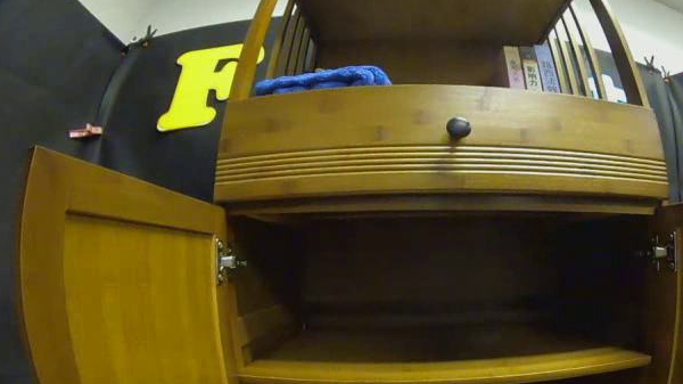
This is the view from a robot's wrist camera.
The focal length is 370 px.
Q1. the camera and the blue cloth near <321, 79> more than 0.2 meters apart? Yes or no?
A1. Yes

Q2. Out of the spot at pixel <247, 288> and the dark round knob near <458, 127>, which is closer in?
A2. The dark round knob near <458, 127>

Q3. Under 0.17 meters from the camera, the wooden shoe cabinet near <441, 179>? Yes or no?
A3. No

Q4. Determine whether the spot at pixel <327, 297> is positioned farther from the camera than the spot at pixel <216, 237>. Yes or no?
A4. Yes

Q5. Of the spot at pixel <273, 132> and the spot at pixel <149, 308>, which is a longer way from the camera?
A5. The spot at pixel <273, 132>

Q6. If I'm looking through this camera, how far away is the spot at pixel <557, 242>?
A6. 0.68 meters

